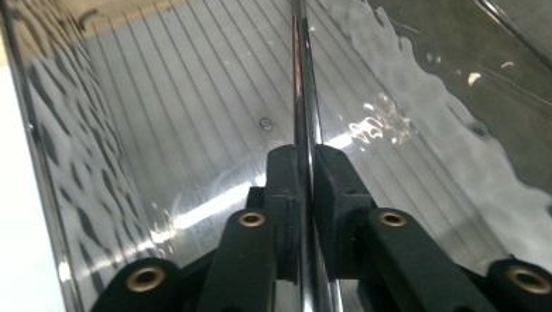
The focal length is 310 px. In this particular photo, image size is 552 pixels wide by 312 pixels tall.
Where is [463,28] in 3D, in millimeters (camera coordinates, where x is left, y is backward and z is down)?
(-75, -121, -51)

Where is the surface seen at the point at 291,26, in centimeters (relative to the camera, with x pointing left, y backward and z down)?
(-1.0, -19.5, -8.4)

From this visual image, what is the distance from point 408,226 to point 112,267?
0.08m

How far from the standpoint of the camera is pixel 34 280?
14.1 cm

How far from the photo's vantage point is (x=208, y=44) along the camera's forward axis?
0.19m

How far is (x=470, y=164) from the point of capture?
152 millimetres

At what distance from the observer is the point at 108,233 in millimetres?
104

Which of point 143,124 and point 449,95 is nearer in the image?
point 449,95

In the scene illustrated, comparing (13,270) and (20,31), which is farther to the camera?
(13,270)

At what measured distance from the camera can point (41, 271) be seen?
5.60 inches

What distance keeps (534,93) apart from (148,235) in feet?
0.55

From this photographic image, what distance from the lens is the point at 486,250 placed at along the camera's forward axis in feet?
0.48

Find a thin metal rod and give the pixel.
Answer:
(302,88)

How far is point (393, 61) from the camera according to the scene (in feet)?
0.54

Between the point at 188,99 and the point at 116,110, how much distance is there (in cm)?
4.1

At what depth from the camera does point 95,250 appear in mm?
90

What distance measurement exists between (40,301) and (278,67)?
167 mm
